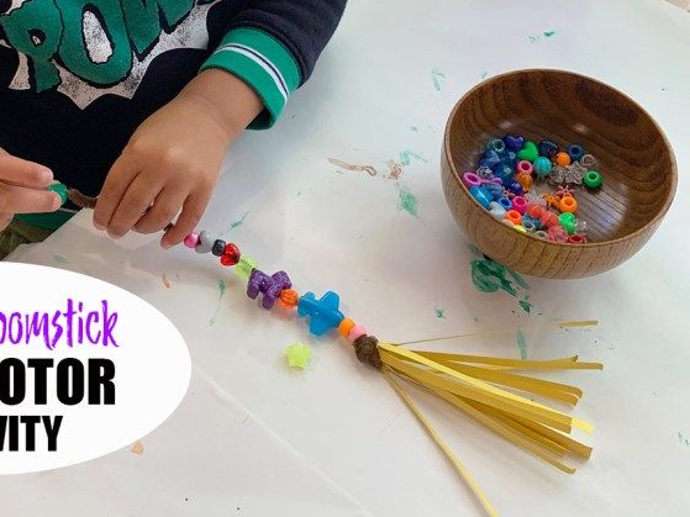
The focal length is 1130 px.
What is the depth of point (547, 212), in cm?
61.4
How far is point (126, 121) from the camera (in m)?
0.68
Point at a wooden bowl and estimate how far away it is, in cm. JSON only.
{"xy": [564, 125], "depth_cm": 64.3}
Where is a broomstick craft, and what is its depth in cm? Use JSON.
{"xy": [432, 369], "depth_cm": 56.9}
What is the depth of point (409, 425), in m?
0.56
